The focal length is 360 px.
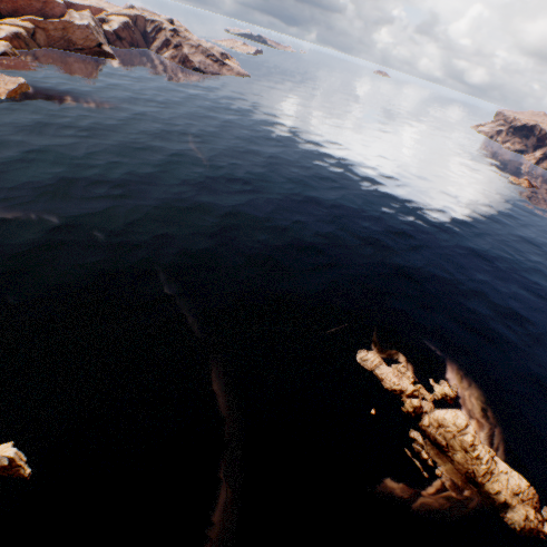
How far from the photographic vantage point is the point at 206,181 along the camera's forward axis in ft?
184

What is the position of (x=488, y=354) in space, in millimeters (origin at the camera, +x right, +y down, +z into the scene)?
(23478, 8884, 38585)

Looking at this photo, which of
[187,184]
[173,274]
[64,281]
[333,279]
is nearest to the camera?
[64,281]

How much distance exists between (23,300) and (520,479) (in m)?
40.7

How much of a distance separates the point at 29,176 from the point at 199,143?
31834mm

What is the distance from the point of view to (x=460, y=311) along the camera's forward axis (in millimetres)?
44141

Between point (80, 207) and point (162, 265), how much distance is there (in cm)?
1375

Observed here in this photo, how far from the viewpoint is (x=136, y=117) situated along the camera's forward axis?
71.3 m

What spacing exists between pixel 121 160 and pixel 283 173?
27852mm

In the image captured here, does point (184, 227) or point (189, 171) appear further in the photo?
point (189, 171)

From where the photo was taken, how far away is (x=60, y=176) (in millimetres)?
46288

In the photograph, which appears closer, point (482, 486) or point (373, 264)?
point (482, 486)

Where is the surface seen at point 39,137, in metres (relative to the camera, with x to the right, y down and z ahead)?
(-34.85, -20.23, 53.79)

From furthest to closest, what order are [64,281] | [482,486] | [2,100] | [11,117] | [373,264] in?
1. [2,100]
2. [11,117]
3. [373,264]
4. [64,281]
5. [482,486]

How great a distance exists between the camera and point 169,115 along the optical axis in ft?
255

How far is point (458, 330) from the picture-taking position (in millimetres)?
40868

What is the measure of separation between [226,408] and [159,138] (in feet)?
181

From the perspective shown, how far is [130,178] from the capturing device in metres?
50.5

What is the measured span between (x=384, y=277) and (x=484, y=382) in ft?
54.0

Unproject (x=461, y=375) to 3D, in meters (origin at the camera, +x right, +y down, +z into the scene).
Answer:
(18.58, 10.12, 34.85)

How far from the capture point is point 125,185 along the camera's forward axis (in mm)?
48596

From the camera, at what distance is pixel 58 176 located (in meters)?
46.1

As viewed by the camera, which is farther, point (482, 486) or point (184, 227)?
point (184, 227)
